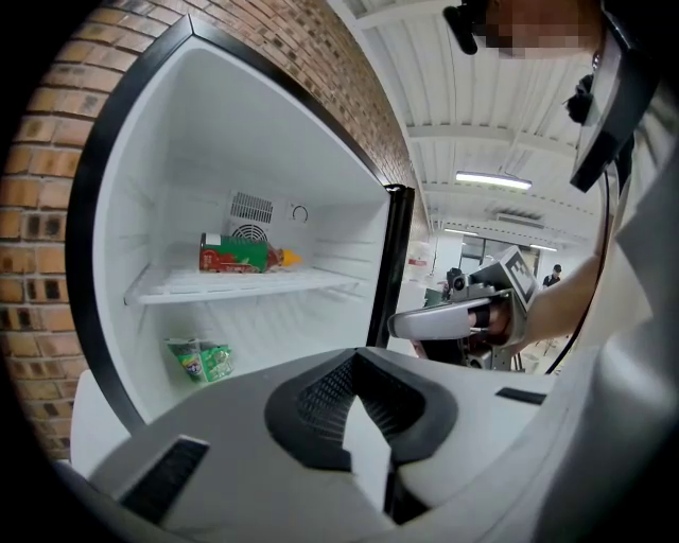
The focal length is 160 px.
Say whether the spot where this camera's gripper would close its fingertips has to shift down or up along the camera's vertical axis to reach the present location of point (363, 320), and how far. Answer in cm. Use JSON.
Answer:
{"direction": "down", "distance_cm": 6.8}

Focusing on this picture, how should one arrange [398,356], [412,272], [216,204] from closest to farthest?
1. [398,356]
2. [216,204]
3. [412,272]

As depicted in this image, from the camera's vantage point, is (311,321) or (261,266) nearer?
(261,266)

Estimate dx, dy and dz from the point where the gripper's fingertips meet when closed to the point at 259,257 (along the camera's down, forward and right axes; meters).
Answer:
(-0.068, 0.117, -0.149)

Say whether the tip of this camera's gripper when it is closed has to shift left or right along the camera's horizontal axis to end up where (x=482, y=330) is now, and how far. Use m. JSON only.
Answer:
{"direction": "right", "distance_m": 0.127}

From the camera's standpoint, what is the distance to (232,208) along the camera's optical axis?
0.803 feet

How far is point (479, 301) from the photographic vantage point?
13.1 cm

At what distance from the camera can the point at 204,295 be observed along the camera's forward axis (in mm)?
115

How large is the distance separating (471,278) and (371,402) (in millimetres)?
193

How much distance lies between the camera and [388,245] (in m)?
0.333

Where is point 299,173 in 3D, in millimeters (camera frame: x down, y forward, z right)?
(-163, 249, -89)

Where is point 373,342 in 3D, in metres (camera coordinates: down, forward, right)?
(0.173, 0.344, 0.053)

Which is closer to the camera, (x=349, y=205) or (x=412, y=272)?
(x=349, y=205)

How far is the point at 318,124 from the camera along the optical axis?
0.135 metres

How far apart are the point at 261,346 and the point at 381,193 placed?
445 millimetres

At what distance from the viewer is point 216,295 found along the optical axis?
4.89 inches

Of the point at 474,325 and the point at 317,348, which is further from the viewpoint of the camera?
the point at 317,348

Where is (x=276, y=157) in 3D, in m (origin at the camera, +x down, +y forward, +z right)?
(-0.163, 0.198, -0.111)

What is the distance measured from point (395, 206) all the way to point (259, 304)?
0.374m

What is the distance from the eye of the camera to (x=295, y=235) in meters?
0.384

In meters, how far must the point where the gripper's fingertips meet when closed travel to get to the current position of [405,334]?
0.055

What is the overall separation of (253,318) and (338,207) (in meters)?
0.332

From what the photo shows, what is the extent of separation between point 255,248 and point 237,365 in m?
0.271

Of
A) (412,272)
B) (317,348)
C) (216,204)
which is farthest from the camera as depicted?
(412,272)

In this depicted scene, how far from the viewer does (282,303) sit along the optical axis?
1.263ft

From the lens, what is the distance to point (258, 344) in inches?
13.02

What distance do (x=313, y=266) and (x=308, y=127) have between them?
323mm
